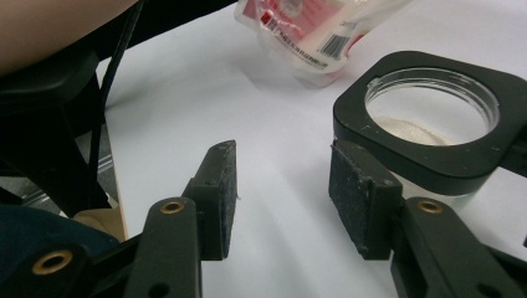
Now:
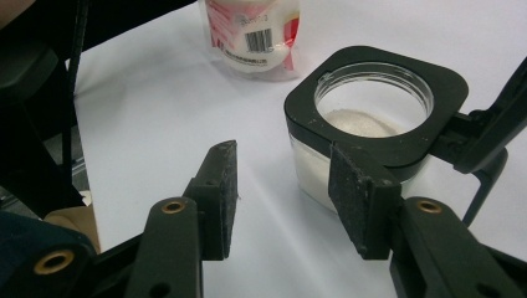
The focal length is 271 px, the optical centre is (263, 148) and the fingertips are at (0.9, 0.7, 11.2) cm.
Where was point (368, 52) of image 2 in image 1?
[419, 57]
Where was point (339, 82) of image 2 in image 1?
[387, 88]
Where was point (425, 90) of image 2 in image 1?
[487, 97]
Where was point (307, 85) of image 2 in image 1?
[356, 89]
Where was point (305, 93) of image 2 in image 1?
[355, 98]
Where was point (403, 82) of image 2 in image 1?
[459, 89]
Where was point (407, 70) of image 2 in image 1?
[464, 76]
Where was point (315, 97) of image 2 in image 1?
[365, 102]
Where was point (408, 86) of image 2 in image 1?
[465, 93]
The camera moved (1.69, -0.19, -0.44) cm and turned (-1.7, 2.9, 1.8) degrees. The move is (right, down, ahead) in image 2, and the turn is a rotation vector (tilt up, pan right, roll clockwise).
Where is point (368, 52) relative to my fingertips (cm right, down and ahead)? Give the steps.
Same point in image 1: (419, 57)
Lens distortion: small
With the camera's turn undone = (419, 57) rotated by (1.7, -2.9, -1.8) degrees = (400, 46)
Parallax in x = 400 - 368 = 32 px
Pixels from centre = 400 - 263 = 137 px
Depth = (focal length * move right - pixels from centre * move ahead) / parallax = (271 * 1.69 - 137 * (-0.44)) / 32 = (457.99 - (-60.28)) / 32 = 518.27 / 32 = 16.2 cm
Right of the camera = (x - centre x) * depth / focal length = (368 - 263) * 16.2 / 271 = 6.3 cm
Down from the camera = (y - centre y) * depth / focal length = (52 - 148) * 16.2 / 271 = -5.7 cm
Offset = (right, down, depth) - fingertips = (6.3, -5.7, 16.2) - (0.9, 0.7, 11.2) = (5.4, -6.4, 5.0) cm
If I closed now, would that point be between the fingertips? no
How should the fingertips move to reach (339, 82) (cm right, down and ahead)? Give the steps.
Same point in image 1: (387, 88)
Lens distortion: small
With the camera's turn undone = (387, 88) rotated by (1.7, -2.9, -1.8) degrees = (370, 77)
Parallax in x = 370 - 339 = 31 px
Pixels from centre = 370 - 263 = 107 px
Depth = (focal length * move right - pixels from centre * move ahead) / parallax = (271 * 1.69 - 107 * (-0.44)) / 31 = (457.99 - (-47.08)) / 31 = 505.07 / 31 = 16.3 cm
Right of the camera = (x - centre x) * depth / focal length = (339 - 263) * 16.3 / 271 = 4.6 cm
Down from the camera = (y - centre y) * depth / focal length = (82 - 148) * 16.3 / 271 = -4.0 cm
Offset = (right, down, depth) - fingertips = (4.6, -4.0, 16.3) - (0.9, 0.7, 11.2) = (3.7, -4.7, 5.1) cm
If I closed now, would that point be between the fingertips? no
